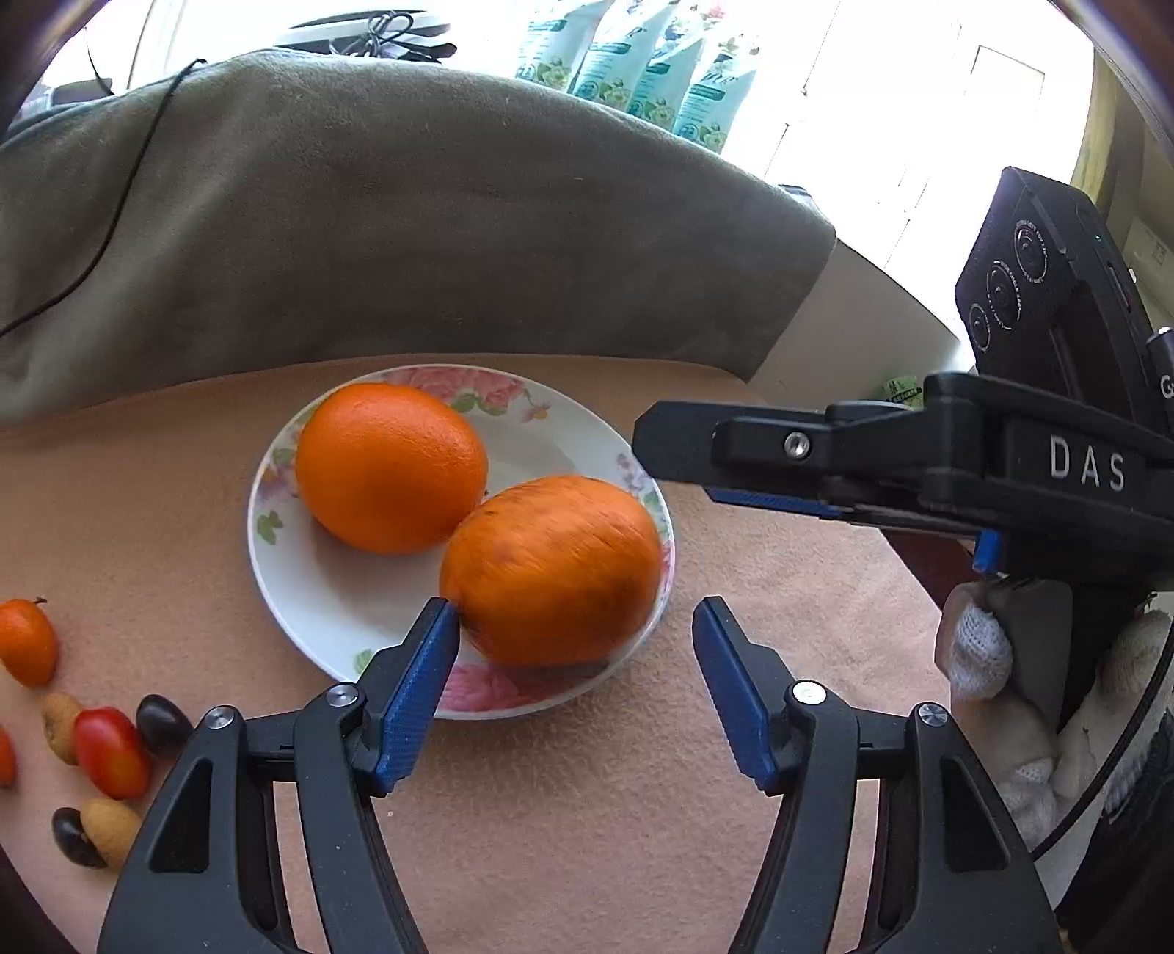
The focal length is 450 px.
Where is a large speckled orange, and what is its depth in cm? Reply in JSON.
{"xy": [552, 571], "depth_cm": 11.7}
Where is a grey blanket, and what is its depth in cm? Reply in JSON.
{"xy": [315, 207], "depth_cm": 15.3}
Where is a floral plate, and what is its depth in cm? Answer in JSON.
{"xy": [344, 604], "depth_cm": 14.3}
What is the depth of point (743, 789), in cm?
14.3
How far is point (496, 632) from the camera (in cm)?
11.7
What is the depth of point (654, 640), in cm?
18.9
